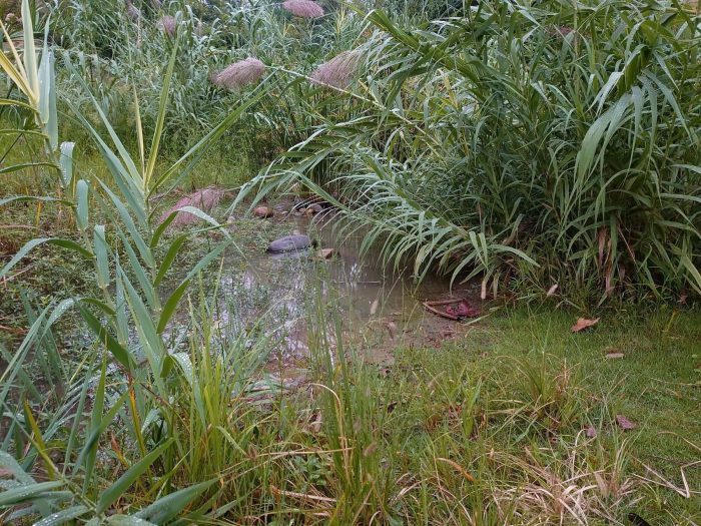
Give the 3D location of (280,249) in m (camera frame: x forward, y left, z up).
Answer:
(4.07, 0.43, 0.08)

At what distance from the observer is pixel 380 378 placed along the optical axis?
88.0 inches

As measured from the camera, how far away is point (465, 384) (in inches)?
84.2

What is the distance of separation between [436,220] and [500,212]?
0.37 metres

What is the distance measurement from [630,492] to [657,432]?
1.27 ft

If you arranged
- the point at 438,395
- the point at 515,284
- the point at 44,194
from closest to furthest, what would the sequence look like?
the point at 438,395 → the point at 515,284 → the point at 44,194

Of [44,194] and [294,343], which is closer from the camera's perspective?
[294,343]

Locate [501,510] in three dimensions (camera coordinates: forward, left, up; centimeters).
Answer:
(148, -34, -56)

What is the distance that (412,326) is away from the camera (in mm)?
2881

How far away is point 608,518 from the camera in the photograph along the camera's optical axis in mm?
1551

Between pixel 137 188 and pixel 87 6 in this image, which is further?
pixel 87 6

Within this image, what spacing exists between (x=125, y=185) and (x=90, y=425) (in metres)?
0.58

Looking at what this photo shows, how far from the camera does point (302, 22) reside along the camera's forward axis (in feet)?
23.7

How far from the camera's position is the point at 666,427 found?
199 cm

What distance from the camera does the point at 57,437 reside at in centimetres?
194

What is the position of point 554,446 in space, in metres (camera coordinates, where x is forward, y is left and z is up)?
(1.91, -0.59, -0.53)

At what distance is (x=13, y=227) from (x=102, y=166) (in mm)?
1916

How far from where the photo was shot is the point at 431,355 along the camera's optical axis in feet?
8.31

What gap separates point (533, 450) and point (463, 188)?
1.81 meters

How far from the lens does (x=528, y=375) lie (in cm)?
205

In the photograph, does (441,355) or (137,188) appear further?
(441,355)

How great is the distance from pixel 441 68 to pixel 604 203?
1.10 m

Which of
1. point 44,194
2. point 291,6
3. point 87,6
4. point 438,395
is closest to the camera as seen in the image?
point 438,395
